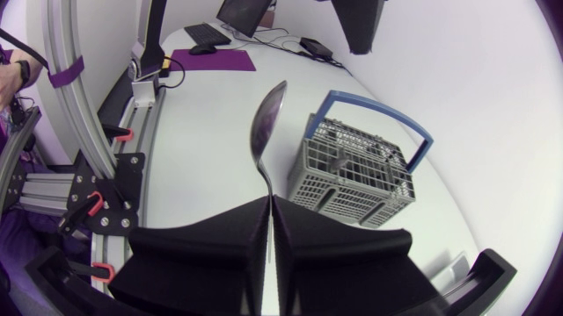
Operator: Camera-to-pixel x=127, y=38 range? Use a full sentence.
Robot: The camera is separated from pixel x=127, y=38 by 169.4 centimetres.
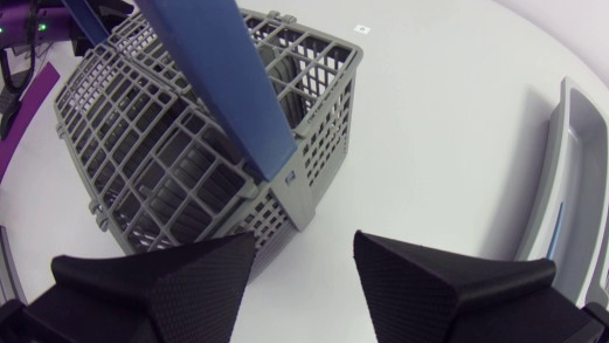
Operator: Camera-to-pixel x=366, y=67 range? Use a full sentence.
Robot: The camera is separated from pixel x=366, y=67 by 27.2 centimetres.
